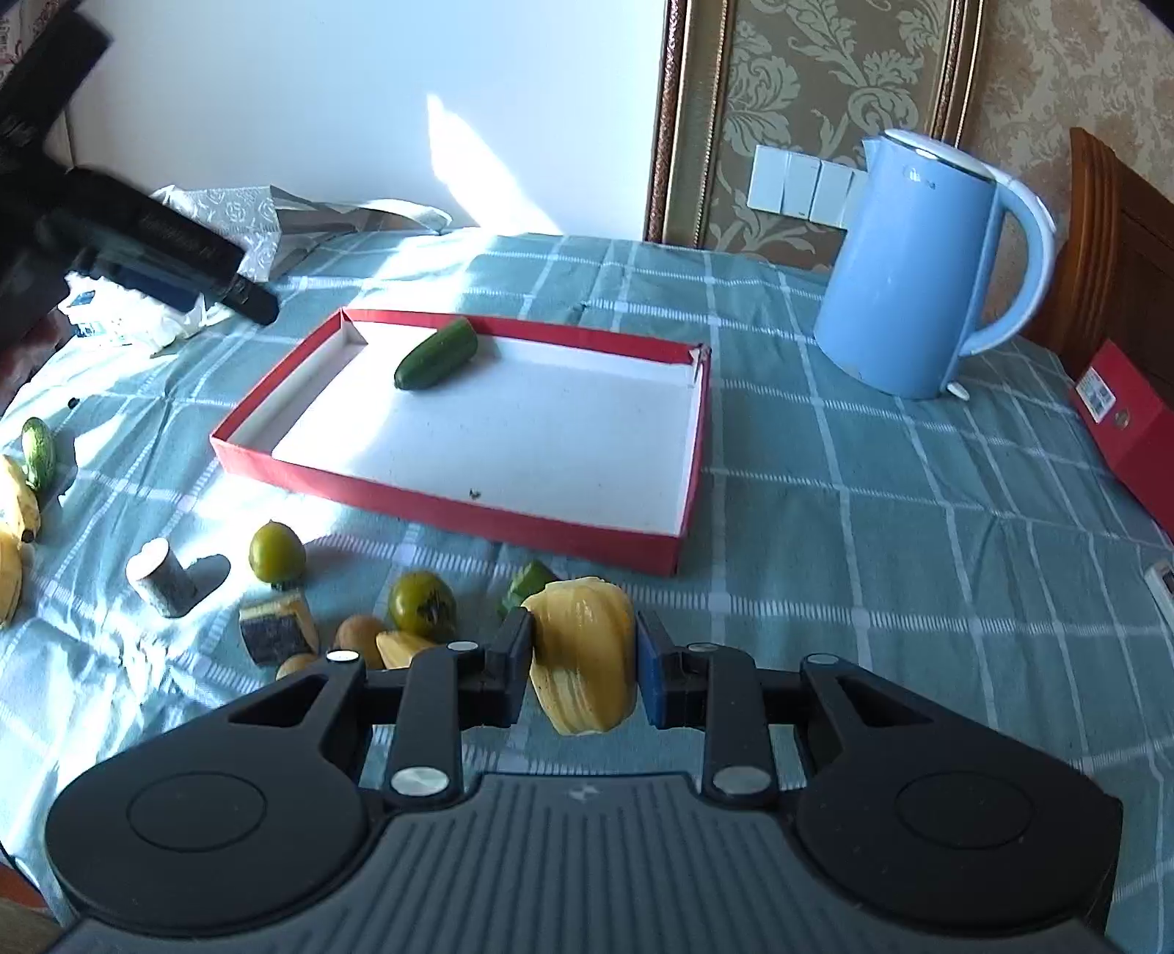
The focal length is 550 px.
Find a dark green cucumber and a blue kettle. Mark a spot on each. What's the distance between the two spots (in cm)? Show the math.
Dark green cucumber: pixel (437, 354), depth ~ 39.4 cm
Blue kettle: pixel (918, 272), depth ~ 37.7 cm
Offset across the image ~ 40.3 cm
Depth offset = 39.4 - 37.7 = 1.7 cm
Total distance = sqrt(offset across the image**2 + depth offset**2) = sqrt(40.3**2 + 1.7**2) = 40.3 cm
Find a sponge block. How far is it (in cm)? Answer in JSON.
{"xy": [276, 628], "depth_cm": 23.1}
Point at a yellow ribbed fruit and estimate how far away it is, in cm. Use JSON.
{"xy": [588, 683], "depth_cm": 12.8}
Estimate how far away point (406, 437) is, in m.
0.364
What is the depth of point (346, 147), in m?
0.701
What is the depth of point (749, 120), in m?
0.551
